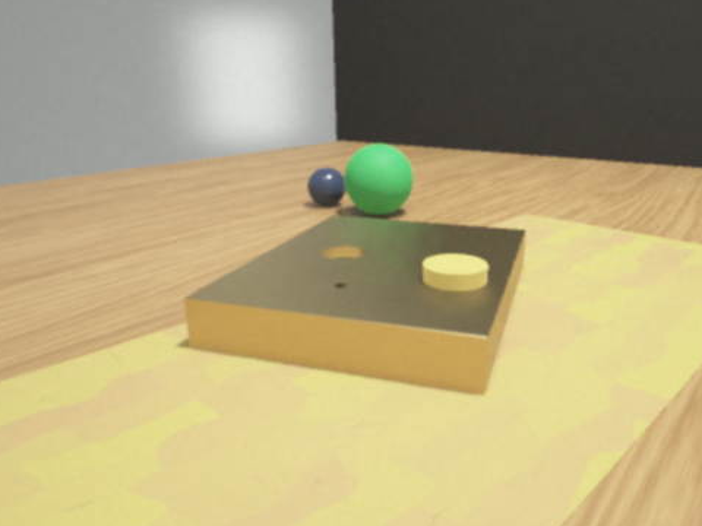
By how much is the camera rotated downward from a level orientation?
approximately 18°
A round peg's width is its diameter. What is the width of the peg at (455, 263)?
approximately 0.03 metres
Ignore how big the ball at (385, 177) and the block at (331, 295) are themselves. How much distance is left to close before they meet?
approximately 0.09 metres
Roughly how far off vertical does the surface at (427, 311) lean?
approximately 90°
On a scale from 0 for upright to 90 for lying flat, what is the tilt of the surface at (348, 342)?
approximately 0°
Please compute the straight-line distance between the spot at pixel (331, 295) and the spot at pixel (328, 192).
approximately 0.31 metres
